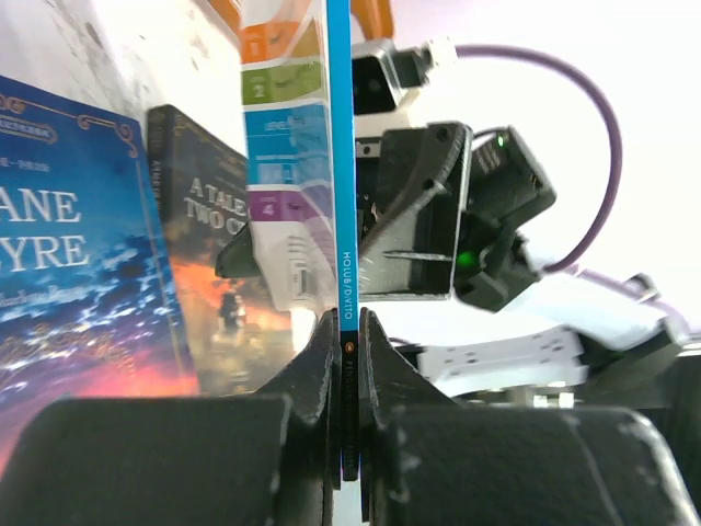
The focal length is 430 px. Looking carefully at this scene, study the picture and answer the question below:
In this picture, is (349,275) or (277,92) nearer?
(349,275)

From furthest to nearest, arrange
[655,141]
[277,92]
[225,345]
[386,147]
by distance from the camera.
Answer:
[655,141] > [225,345] > [386,147] > [277,92]

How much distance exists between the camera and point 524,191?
0.313 meters

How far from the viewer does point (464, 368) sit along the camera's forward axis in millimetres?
537

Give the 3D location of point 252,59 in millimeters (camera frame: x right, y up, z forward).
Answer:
(-47, 93, 194)

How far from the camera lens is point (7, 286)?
0.156 metres

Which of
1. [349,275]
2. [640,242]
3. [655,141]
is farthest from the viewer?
[640,242]

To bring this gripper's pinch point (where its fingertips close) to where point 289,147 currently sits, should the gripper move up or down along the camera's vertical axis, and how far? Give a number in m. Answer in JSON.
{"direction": "up", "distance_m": 0.072}

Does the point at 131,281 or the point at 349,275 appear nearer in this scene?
the point at 349,275

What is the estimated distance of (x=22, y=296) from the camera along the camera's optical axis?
0.161 m

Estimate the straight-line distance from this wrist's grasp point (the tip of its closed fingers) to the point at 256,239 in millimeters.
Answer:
80

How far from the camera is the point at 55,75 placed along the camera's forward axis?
0.224m

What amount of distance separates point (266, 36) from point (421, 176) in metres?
0.103

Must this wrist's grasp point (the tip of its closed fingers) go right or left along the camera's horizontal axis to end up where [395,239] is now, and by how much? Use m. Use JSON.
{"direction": "right", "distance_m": 0.022}

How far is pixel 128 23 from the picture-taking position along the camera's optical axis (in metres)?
0.291

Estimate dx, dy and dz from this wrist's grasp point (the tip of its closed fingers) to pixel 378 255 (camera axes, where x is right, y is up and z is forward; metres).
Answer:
(0.012, 0.023, 0.064)

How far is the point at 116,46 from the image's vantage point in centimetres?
27.5

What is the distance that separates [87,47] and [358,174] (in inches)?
7.15

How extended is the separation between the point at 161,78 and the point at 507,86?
546 millimetres

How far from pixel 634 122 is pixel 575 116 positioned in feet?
0.312

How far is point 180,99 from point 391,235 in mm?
236

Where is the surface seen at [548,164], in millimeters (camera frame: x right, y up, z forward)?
(330, 172, 736)

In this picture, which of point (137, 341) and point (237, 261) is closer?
point (137, 341)

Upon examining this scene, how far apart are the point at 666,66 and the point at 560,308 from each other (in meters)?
0.498

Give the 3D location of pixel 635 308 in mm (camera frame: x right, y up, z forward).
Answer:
(284, -44, 432)

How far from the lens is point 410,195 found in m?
0.230

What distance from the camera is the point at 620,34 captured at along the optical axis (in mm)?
632
